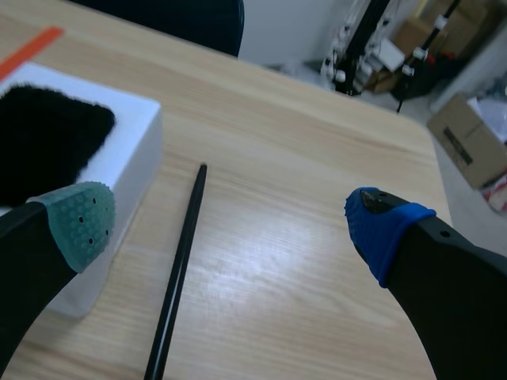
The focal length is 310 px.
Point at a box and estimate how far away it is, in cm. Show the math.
Location: (478, 153)
Edge pixels: (449, 156), (487, 127)
Size in the image = √((487 - 449)² + (156 - 127)²) = 48 px
Actual size ≈ 24.3 cm
Depth = focal length · actual size / size in the image = 310 · 24.3 / 48 = 156.9 cm
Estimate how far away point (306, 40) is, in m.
1.593
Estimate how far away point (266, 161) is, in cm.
35.5
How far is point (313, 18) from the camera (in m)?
1.492
